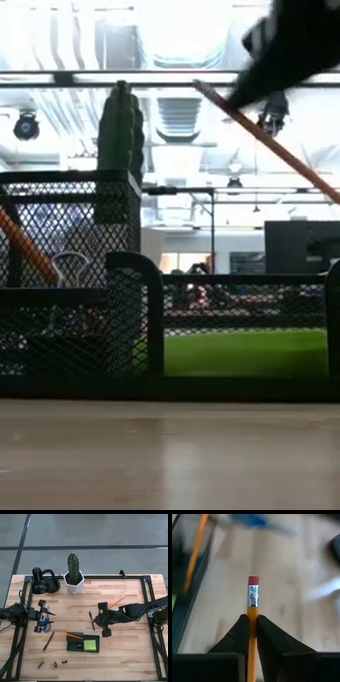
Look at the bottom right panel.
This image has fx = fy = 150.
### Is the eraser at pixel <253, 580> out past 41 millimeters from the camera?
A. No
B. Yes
B.

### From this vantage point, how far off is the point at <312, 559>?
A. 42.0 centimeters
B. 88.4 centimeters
A.

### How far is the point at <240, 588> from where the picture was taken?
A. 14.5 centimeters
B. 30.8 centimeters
B.

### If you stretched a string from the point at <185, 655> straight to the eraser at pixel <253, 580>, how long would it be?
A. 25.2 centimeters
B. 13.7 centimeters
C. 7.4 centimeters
C.

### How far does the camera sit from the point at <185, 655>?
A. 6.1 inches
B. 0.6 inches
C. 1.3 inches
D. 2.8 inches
C.

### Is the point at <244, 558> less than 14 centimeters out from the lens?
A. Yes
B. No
B.

